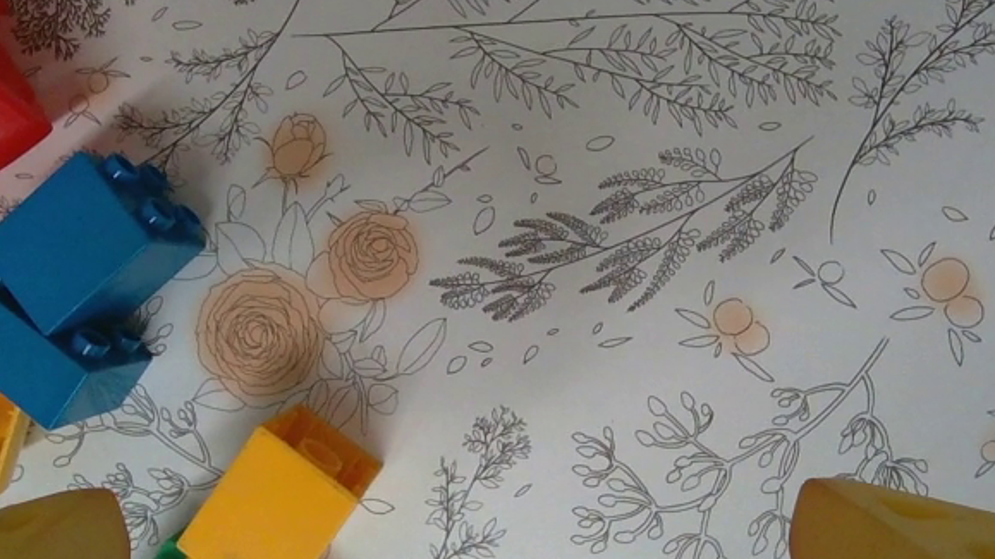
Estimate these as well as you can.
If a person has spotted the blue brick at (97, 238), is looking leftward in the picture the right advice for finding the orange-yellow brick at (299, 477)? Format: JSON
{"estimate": "no"}
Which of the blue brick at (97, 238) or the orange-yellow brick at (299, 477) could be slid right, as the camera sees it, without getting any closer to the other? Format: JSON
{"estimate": "the orange-yellow brick"}
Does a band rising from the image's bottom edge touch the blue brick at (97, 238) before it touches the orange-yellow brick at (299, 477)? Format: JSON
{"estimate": "no"}
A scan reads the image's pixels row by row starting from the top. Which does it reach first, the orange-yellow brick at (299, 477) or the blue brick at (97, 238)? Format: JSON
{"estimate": "the blue brick"}
